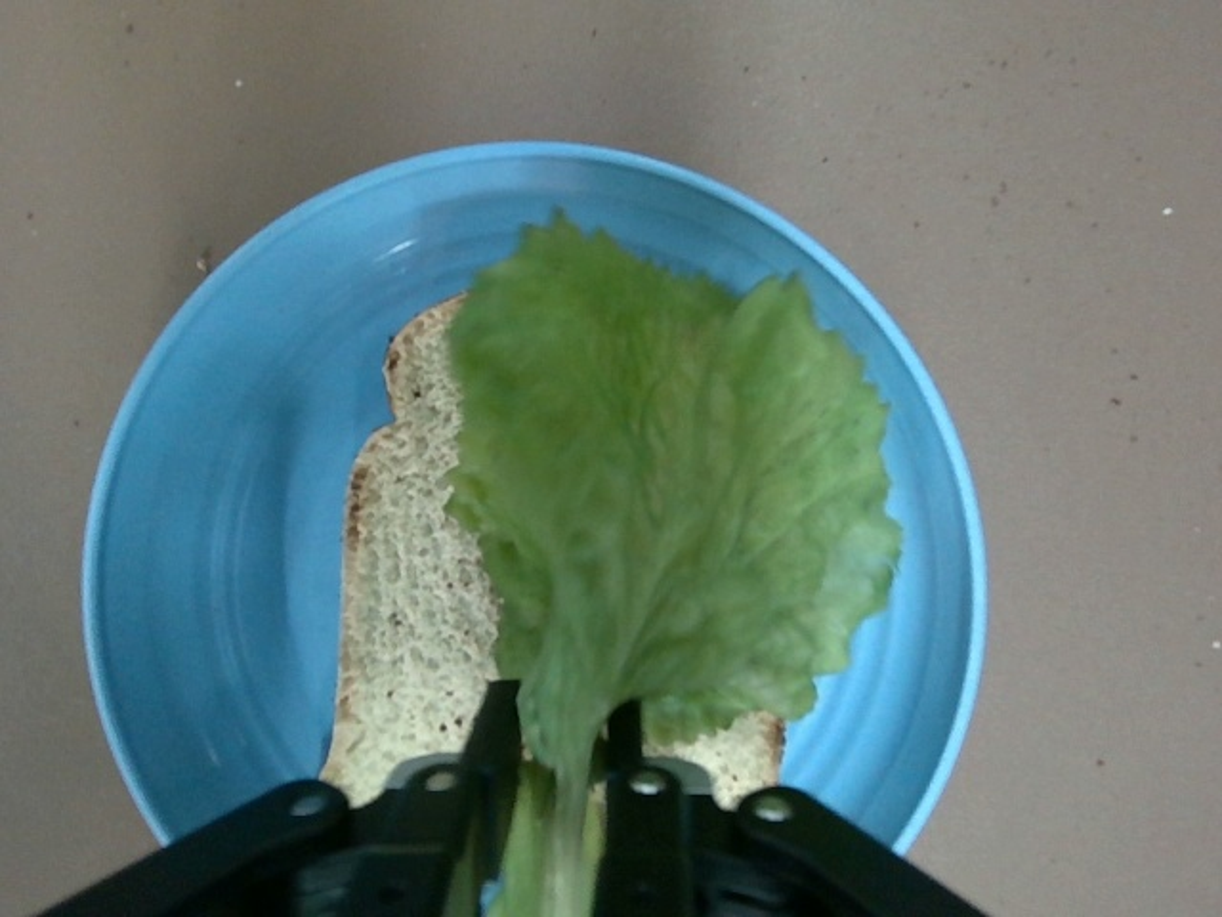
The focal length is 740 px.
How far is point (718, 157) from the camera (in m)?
0.18
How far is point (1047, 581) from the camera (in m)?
0.18
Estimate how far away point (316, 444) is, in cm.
17.6
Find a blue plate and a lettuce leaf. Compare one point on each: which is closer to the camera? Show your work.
Blue plate: at (210, 574), depth ≈ 17.1 cm
Lettuce leaf: at (671, 516), depth ≈ 13.2 cm
Comparison: 13.2 < 17.1
Closer to the camera: lettuce leaf
